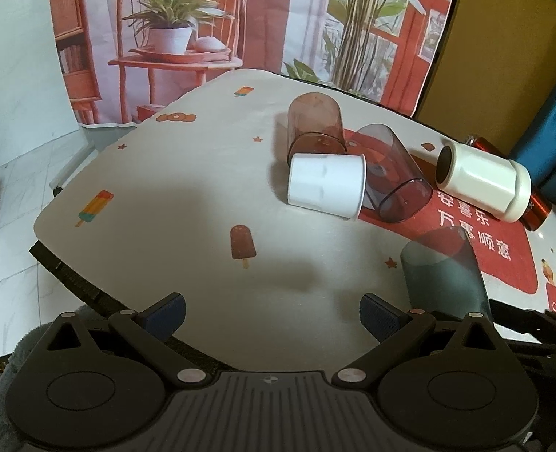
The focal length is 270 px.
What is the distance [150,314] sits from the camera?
98 mm

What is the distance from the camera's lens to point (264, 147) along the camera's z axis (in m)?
0.328

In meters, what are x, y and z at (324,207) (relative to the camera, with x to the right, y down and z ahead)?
(0.042, -0.017, 0.246)

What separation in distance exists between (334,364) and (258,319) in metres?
0.067

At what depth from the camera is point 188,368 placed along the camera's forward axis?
6.2 centimetres

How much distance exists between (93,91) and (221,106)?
2.478ft

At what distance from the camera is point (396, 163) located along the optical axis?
0.243 metres

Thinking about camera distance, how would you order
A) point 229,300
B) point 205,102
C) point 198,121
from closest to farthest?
point 229,300
point 198,121
point 205,102

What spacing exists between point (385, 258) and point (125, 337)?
9.05 inches

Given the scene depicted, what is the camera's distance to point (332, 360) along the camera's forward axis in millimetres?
180

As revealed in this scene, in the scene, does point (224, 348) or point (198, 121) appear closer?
point (224, 348)

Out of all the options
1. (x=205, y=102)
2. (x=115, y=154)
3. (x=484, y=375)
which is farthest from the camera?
(x=205, y=102)

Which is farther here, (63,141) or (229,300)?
(63,141)

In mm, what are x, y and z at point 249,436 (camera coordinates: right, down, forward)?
(-5, 40, 40)

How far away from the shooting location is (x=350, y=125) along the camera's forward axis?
0.401m

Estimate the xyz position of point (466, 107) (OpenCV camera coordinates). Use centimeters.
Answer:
(46.1, -29.1, 49.9)

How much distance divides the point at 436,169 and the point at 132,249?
1.273 ft

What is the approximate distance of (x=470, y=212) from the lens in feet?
1.026

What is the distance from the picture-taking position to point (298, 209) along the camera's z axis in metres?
0.269

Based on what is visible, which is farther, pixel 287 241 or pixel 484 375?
pixel 287 241

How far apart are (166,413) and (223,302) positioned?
0.159 m

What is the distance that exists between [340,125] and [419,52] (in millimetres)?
489

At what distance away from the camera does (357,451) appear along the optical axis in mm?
35
